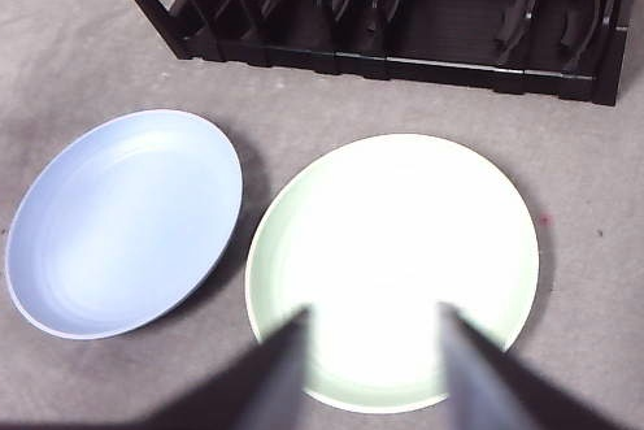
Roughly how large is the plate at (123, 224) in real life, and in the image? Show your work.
Actual size ≈ 19.8 cm
Edge pixels: (28, 319), (218, 129)
Size in the image = sqrt((218 - 28)^2 + (319 - 129)^2) = 269 px
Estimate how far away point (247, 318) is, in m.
0.420
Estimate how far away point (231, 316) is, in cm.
42.4
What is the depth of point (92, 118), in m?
0.549
